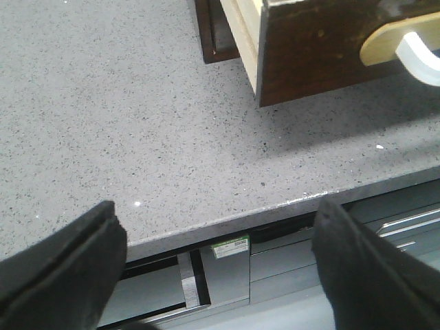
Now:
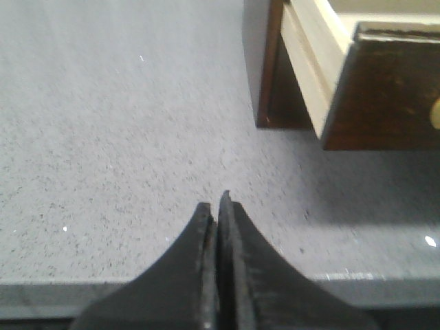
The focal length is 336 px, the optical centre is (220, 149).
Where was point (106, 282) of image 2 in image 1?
hidden
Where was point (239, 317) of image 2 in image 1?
on the gripper
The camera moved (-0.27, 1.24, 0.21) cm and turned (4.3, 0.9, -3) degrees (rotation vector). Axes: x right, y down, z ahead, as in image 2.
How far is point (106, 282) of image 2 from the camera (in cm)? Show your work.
In image 1: hidden, so can't triangulate
Depth by eye ≈ 25.8 cm
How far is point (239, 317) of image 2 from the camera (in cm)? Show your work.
In image 1: it moves with the camera, so can't triangulate
Depth by eye ≈ 6.4 cm
